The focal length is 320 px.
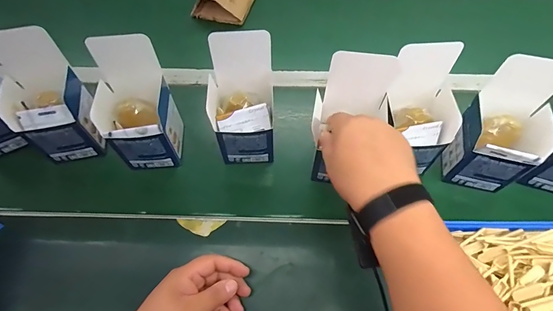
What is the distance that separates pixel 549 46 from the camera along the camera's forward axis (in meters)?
0.711

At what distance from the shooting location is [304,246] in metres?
0.450

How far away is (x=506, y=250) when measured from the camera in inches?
15.81

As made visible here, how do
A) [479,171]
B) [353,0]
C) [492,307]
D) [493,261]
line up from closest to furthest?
1. [492,307]
2. [493,261]
3. [479,171]
4. [353,0]

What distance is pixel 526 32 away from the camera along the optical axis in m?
0.714

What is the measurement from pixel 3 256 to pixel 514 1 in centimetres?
103.0

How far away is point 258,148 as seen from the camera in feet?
1.558

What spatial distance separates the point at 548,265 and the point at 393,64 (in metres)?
0.308

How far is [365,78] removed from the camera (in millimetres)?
408

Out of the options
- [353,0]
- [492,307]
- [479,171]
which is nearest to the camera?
[492,307]

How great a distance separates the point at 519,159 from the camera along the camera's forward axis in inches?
16.13

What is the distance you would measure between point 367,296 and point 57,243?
16.69 inches

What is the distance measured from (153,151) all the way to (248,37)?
21.3 centimetres

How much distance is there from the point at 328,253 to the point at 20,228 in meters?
0.420

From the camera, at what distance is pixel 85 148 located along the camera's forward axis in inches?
19.47

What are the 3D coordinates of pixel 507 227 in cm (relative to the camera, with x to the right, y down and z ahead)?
(30.6, 9.5, 42.2)

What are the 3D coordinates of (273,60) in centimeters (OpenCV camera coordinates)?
(-0.5, -20.4, 68.9)

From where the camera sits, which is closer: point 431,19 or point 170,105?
point 170,105

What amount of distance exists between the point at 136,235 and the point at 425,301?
0.384 m

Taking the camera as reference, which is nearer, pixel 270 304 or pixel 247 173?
pixel 270 304

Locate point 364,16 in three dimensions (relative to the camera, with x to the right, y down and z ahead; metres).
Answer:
(0.193, -0.304, 0.700)

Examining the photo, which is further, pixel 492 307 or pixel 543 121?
pixel 543 121

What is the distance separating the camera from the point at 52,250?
43.9cm
